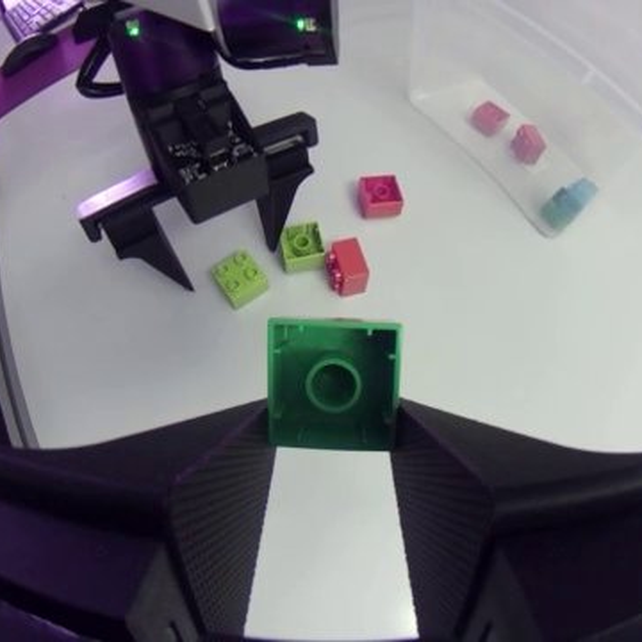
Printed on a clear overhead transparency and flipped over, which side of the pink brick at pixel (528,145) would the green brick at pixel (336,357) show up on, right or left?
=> right
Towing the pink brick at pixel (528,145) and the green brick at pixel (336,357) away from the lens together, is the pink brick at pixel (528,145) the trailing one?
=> no
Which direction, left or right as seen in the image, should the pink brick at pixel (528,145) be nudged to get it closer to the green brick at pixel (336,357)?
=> left
